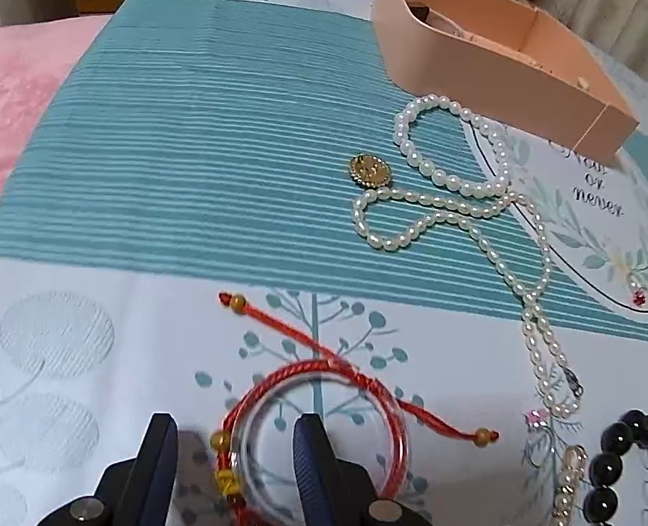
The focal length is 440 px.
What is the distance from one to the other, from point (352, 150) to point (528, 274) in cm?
10.0

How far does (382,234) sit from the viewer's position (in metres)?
0.180

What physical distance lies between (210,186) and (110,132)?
59mm

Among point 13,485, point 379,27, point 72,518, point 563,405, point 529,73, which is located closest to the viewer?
point 72,518

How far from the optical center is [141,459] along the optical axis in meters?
0.082

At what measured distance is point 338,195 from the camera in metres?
0.186

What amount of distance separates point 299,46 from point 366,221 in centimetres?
13.6

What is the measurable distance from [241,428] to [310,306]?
5.0cm

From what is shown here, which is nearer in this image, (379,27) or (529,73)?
(529,73)

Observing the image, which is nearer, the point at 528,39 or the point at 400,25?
the point at 400,25

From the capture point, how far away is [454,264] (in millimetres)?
182

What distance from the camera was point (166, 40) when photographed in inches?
8.93

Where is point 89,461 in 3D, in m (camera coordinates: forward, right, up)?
(0.109, -0.070, -0.061)

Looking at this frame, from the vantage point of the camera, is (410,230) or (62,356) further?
(410,230)

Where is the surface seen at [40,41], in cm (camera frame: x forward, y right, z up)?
(40.3, -32.3, 28.9)

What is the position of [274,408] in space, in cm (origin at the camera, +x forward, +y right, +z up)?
(13.4, -1.5, -4.6)

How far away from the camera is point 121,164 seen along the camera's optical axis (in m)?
0.171

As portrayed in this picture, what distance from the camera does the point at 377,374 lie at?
0.148 m

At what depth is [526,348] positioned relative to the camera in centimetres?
17.0

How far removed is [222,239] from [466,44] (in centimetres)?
17.1

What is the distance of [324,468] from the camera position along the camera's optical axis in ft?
0.287

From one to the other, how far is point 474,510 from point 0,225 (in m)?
0.214

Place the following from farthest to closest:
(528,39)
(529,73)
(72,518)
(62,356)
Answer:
(528,39), (529,73), (62,356), (72,518)
